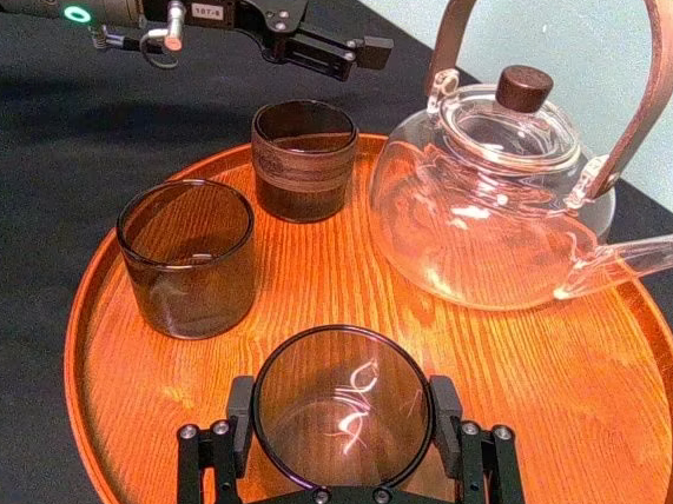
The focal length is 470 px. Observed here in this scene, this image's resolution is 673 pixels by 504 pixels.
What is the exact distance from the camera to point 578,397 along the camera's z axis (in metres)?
0.244

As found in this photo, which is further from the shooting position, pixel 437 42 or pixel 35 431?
pixel 437 42

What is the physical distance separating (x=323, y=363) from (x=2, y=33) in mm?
543

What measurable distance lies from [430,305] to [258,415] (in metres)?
0.143

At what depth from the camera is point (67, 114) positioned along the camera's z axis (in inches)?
15.38

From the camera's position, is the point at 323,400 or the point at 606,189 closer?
the point at 323,400

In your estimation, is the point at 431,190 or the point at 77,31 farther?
the point at 77,31

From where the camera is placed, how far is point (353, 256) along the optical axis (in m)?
0.302

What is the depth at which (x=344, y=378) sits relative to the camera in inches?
7.82

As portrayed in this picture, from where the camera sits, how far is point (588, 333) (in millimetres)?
274

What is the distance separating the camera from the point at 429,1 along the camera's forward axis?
59.7 cm

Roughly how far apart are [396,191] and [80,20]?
21.7cm

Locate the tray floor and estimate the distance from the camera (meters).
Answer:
(606, 412), 0.238 meters

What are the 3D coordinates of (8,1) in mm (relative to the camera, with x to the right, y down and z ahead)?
(-188, -144, 260)

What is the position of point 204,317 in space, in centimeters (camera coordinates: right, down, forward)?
(-6.7, 3.3, 23.5)

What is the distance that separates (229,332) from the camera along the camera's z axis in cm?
24.9

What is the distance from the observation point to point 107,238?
0.897ft

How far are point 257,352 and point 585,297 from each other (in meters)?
0.207
